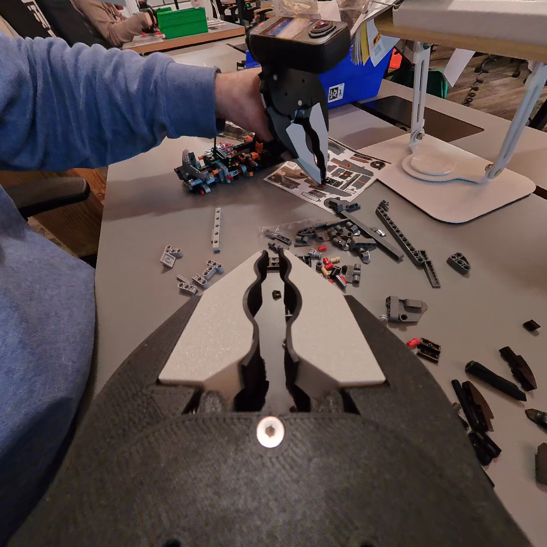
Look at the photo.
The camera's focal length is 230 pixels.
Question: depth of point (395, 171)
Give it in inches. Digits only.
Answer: 14.5

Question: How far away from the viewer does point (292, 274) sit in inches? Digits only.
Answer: 4.3

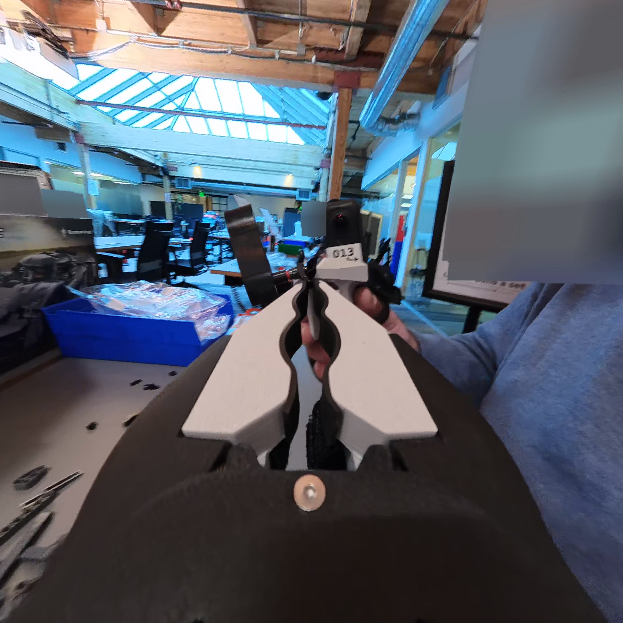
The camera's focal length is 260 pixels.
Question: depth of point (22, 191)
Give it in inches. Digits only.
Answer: 25.9

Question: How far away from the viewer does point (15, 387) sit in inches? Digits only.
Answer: 16.4

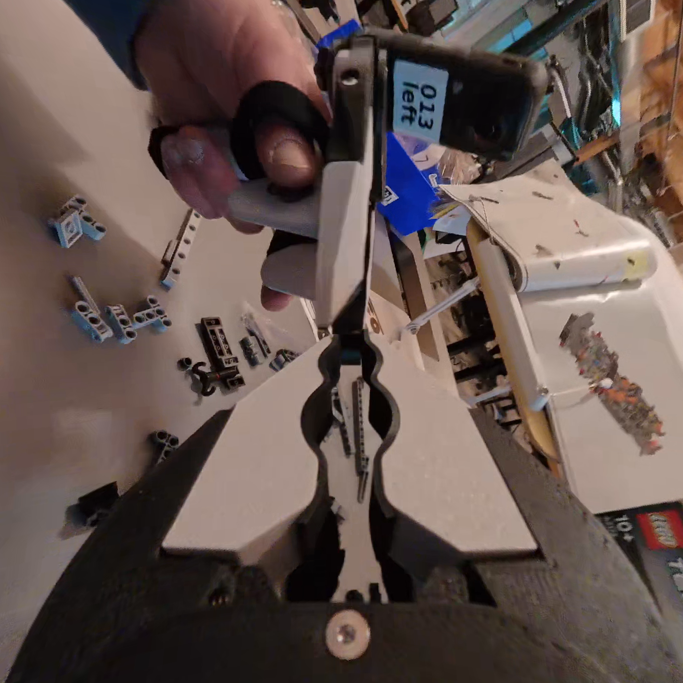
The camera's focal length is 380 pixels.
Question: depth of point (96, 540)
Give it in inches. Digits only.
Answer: 2.5

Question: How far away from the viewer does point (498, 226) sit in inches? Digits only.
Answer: 18.5

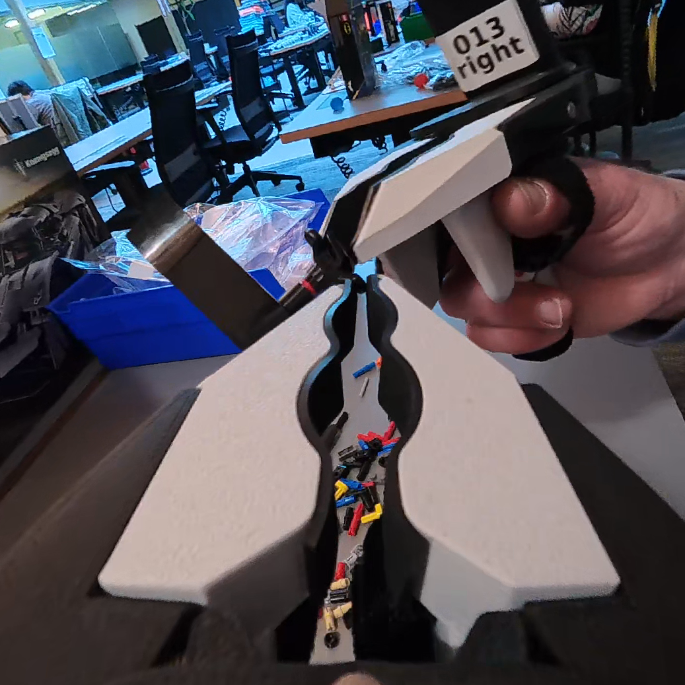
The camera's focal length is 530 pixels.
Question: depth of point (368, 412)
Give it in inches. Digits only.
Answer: 17.9

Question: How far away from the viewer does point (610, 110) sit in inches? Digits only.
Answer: 71.0

